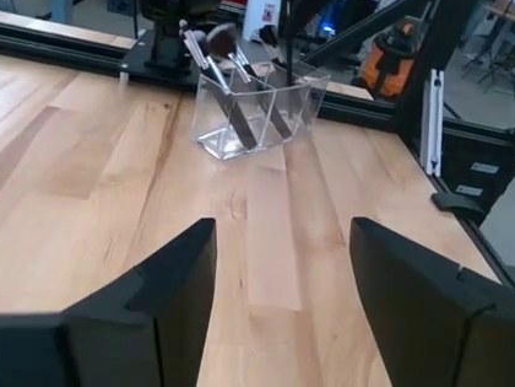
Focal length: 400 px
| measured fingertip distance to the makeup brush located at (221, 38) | 35 cm. |
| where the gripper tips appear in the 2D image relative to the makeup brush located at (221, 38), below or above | Below. |
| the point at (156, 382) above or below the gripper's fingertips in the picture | Below. |
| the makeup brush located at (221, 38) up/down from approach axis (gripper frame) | 4 cm up. |
